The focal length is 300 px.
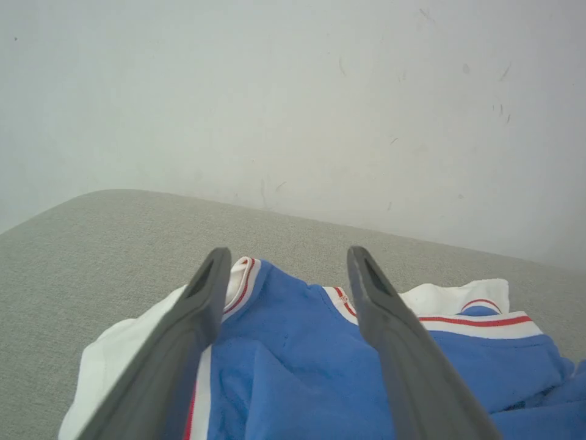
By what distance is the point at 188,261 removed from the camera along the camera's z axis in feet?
1.081

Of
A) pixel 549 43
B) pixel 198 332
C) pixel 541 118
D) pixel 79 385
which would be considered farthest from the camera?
pixel 541 118

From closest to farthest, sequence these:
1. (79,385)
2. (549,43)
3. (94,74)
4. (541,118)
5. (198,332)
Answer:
(198,332) < (79,385) < (549,43) < (541,118) < (94,74)

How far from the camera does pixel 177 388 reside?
6.3cm

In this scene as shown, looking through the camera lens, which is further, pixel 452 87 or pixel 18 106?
pixel 18 106

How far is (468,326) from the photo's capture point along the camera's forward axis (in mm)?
214

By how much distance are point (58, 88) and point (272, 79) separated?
17.31 inches

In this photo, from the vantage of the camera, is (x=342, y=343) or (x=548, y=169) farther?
(x=548, y=169)

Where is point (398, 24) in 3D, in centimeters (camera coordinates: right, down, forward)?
(16.5, -30.7, 45.5)

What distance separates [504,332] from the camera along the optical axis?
0.207m

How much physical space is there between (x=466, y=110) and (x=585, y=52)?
0.191 meters

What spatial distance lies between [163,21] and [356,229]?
18.99 inches

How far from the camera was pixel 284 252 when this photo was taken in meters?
0.367

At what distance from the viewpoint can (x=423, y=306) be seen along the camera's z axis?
281mm

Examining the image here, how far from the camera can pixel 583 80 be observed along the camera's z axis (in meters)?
0.446

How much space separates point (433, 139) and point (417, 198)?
0.385 feet

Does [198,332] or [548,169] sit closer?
[198,332]

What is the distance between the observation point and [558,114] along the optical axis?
476 millimetres

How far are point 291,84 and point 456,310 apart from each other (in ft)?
1.437

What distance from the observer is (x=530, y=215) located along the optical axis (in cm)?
56.5

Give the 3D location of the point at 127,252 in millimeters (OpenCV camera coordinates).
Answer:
(-183, 36, 336)

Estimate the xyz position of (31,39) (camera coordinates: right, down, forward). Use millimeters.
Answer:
(-500, -344, 548)

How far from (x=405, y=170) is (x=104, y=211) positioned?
1.663ft
